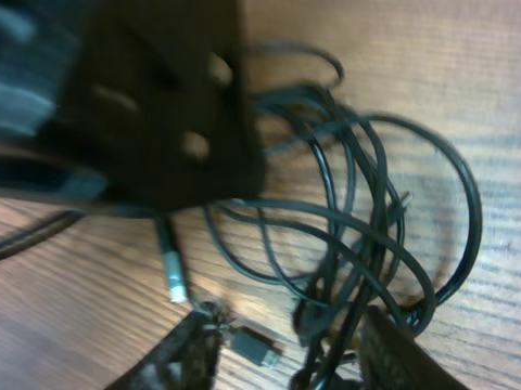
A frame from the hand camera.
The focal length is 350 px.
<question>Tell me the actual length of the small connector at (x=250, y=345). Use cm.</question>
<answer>2.7</answer>
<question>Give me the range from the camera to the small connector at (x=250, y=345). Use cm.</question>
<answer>18.7</answer>
